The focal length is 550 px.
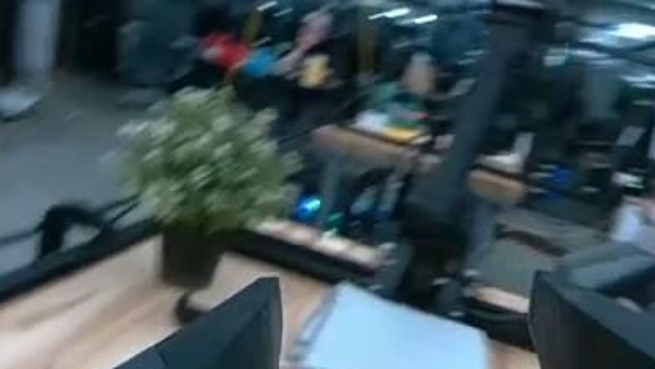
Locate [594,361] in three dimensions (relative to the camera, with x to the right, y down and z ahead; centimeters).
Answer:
(4.0, 2.6, 7.9)

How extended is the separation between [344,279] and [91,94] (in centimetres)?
527.8

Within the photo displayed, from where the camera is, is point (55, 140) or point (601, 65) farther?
point (601, 65)

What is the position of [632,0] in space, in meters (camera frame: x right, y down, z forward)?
(2.468, -1.489, 4.369)

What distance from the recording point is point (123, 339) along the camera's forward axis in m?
0.511

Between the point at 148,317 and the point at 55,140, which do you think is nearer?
the point at 148,317

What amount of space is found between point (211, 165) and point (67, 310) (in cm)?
19.5

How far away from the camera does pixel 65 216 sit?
26.66 inches

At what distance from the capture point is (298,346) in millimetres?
563

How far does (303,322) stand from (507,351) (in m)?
0.261

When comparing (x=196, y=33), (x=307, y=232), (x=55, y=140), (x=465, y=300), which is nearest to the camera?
(x=465, y=300)

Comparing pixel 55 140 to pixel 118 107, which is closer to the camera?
pixel 55 140

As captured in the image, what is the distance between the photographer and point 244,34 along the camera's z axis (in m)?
4.695

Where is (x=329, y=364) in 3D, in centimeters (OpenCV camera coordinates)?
(0.2, 17.6, 53.1)

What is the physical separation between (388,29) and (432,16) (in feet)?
1.134

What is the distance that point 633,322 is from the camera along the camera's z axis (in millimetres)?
78

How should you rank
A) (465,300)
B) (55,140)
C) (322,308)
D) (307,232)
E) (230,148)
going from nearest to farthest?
1. (230,148)
2. (322,308)
3. (465,300)
4. (307,232)
5. (55,140)

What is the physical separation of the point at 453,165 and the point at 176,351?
0.629 meters

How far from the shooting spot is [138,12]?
518.2 centimetres

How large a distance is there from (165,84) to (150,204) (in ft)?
16.445

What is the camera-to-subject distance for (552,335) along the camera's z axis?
0.092 meters

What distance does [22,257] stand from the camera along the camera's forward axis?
93.67 inches

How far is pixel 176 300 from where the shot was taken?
1.976 feet
